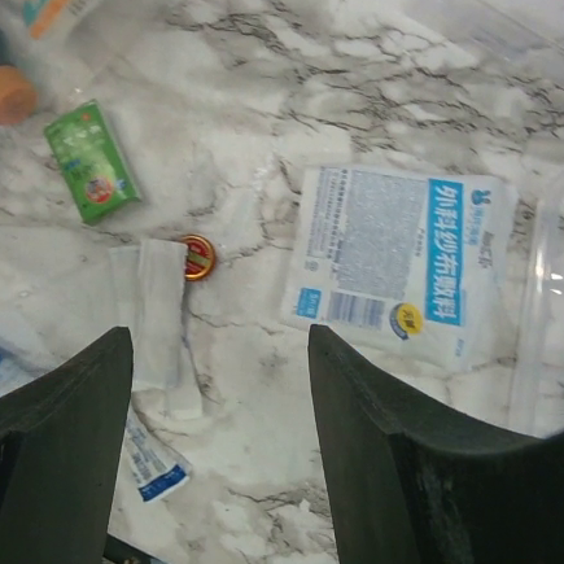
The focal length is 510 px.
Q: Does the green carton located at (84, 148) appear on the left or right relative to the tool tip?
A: left
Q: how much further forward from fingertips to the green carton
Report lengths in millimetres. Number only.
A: 147
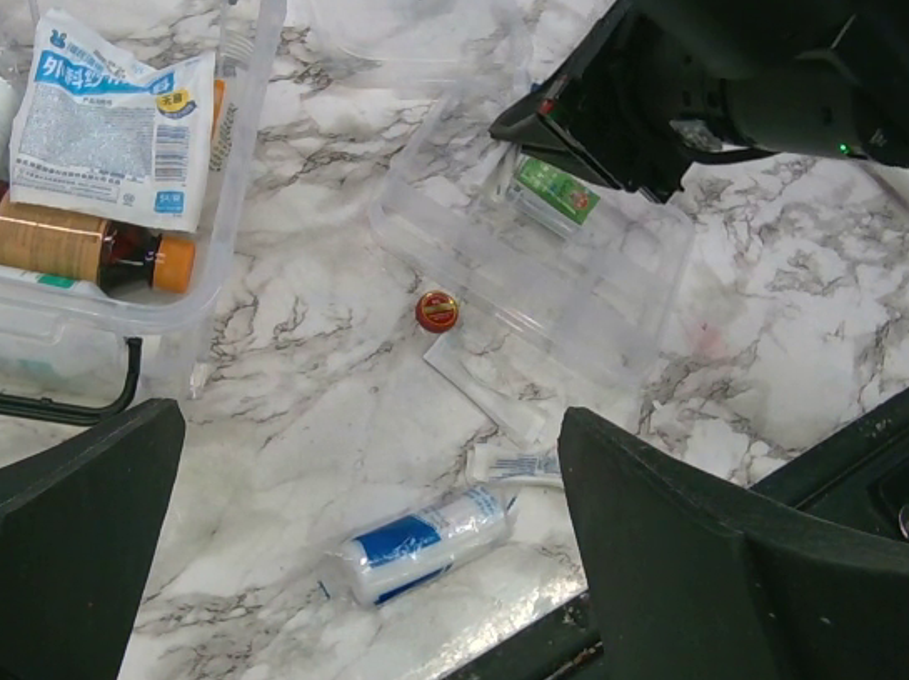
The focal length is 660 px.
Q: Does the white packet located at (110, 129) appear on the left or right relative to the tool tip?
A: left
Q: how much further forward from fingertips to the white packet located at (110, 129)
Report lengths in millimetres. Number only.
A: 205
